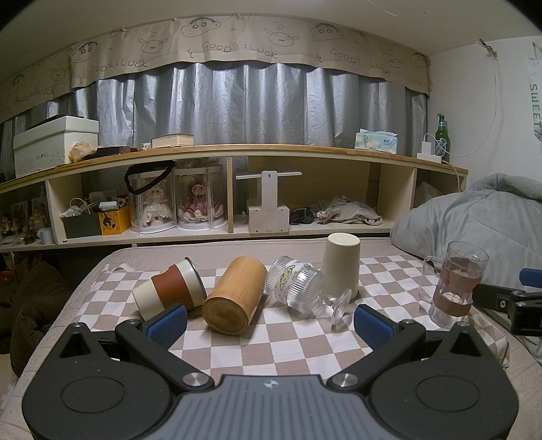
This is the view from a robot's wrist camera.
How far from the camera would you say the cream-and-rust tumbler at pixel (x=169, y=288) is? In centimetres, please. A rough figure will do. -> About 34 cm.
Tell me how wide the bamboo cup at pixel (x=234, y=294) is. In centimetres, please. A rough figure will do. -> Something like 7 cm.
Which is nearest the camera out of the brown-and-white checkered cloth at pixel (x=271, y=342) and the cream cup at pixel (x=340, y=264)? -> the brown-and-white checkered cloth
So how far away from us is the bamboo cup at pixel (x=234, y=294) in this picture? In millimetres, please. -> Depth: 321 mm.
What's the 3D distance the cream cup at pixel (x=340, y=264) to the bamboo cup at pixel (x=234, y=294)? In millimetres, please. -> About 175 mm apart.
